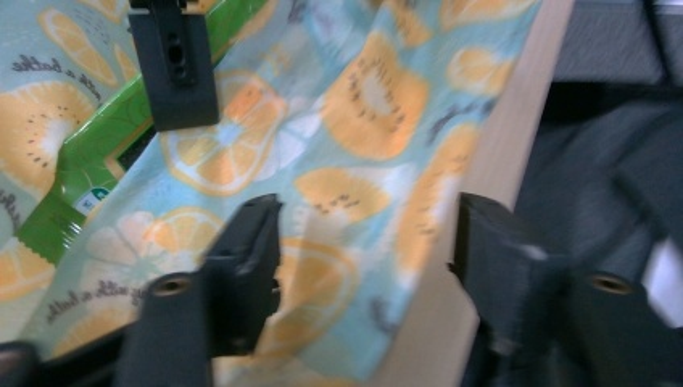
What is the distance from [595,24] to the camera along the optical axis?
825 millimetres

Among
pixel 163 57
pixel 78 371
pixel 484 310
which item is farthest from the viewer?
pixel 163 57

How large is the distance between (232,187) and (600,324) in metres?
0.142

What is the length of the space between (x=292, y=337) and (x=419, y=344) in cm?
5.5

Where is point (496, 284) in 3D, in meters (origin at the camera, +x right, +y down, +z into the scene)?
(0.034, 0.020, 0.077)

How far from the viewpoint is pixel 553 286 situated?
6.7 cm

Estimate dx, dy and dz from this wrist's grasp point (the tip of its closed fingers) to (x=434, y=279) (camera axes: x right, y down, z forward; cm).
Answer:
(3.2, 3.1, 4.3)

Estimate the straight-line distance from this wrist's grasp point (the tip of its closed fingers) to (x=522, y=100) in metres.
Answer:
0.119

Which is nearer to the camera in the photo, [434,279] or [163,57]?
[163,57]

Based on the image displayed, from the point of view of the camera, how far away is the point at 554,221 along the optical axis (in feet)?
0.687

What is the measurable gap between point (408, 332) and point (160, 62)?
0.485 feet

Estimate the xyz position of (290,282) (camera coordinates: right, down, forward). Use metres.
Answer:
(-0.021, 0.036, 0.141)

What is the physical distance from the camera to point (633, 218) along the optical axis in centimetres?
19.4

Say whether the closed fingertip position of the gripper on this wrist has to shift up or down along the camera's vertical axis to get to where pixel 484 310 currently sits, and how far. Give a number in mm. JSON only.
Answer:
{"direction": "down", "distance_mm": 20}

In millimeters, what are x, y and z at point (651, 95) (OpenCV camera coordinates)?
(215, -68, 241)

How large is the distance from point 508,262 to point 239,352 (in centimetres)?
6.1

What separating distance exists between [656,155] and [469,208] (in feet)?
0.591

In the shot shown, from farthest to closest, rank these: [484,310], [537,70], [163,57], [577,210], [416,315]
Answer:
[577,210], [537,70], [416,315], [163,57], [484,310]

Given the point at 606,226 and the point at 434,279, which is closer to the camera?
the point at 434,279

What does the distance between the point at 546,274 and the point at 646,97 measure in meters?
0.260

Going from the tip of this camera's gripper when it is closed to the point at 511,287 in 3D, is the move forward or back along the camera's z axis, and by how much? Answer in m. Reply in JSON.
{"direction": "back", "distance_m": 0.042}

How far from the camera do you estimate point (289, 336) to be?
13.4 centimetres

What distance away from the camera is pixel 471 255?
0.292 ft

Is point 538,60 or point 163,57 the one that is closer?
point 163,57

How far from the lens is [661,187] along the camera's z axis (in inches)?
7.49

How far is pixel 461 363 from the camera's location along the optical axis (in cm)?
14.2

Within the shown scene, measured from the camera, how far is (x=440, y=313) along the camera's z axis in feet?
0.496
